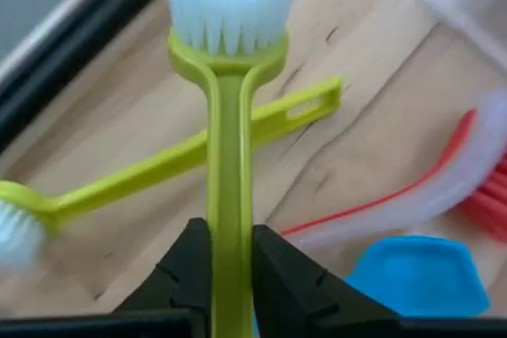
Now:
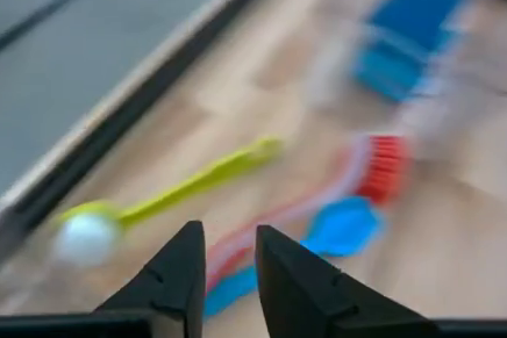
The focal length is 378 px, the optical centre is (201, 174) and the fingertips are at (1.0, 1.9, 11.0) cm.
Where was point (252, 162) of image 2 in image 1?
[294, 121]
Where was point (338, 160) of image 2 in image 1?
[452, 138]
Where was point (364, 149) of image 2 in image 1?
[502, 126]
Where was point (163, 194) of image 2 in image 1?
[122, 175]
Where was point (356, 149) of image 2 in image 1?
[486, 123]
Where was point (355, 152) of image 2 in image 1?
[482, 129]
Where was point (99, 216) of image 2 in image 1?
[18, 205]
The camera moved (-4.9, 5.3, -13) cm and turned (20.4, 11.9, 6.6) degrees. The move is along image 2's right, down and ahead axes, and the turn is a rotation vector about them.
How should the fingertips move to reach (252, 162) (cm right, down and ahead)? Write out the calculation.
In image 1: (294, 121)
Lens distortion: small
With the camera's turn undone = (294, 121) rotated by (-20.4, -11.9, -6.6) degrees = (215, 251)
Disparity in y = 251 - 162 = 89 px
Pixels from centre = 251 - 174 = 77 px
Depth = (focal length * move down - pixels from centre * move ahead) / disparity = (378 * 5.3 - 77 * (-13)) / 89 = (2003.4 - (-1001)) / 89 = 3004.4 / 89 = 33.8 cm
Right of the camera = (x - centre x) * depth / focal length = (252 - 201) * 33.8 / 378 = 4.6 cm
Down from the camera = (y - centre y) * depth / focal length = (162 - 174) * 33.8 / 378 = -1.1 cm
From the fingertips = (right, down, depth) - fingertips = (4.6, -1.1, 33.8) - (1.0, 1.9, 11.0) = (3.6, -3.0, 22.8) cm
Between the fingers? no
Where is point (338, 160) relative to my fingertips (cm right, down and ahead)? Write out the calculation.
In image 1: (452, 138)
Lens distortion: small
With the camera's turn undone = (452, 138) rotated by (-20.4, -11.9, -6.6) degrees = (356, 249)
Disparity in y = 249 - 160 = 89 px
Pixels from centre = 249 - 174 = 75 px
Depth = (focal length * move down - pixels from centre * move ahead) / disparity = (378 * 5.3 - 75 * (-13)) / 89 = (2003.4 - (-975)) / 89 = 2978.4 / 89 = 33.5 cm
Right of the camera ≈ 12.3 cm
Down from the camera ≈ -1.2 cm
From the fingertips = (right, down, depth) - fingertips = (12.3, -1.2, 33.5) - (1.0, 1.9, 11.0) = (11.3, -3.1, 22.5) cm
Between the fingers? no
